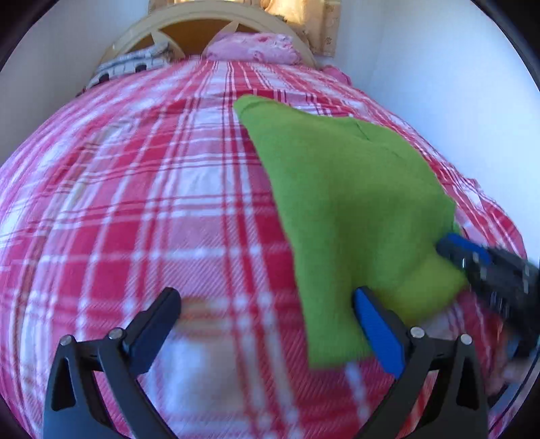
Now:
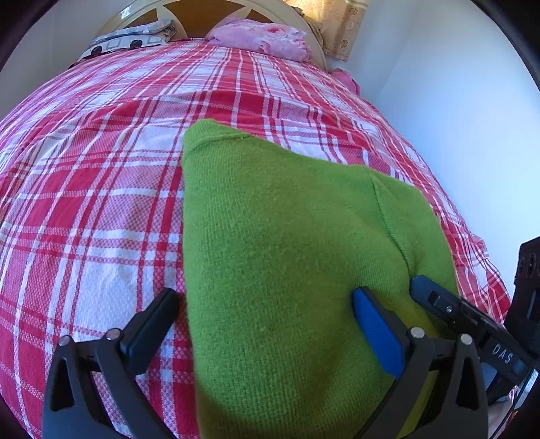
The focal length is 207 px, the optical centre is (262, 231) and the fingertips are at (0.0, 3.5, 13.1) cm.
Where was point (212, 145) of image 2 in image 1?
[260, 104]
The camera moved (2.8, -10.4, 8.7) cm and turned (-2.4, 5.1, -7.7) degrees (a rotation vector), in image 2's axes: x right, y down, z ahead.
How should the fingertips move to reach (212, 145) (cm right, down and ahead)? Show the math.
Same point in image 1: (260, 104)
Lens distortion: too large to triangulate
Depth by eye ≈ 14.0 cm
Right of the camera ≈ -3.7 cm
Down from the camera ≈ -6.3 cm
From the fingertips = (right, down, depth) - fingertips = (-3.7, -6.3, 14.0) - (0.0, 3.5, 13.1) = (-3.7, -9.8, 0.9) cm
Would the fingertips close on that exact spot? no
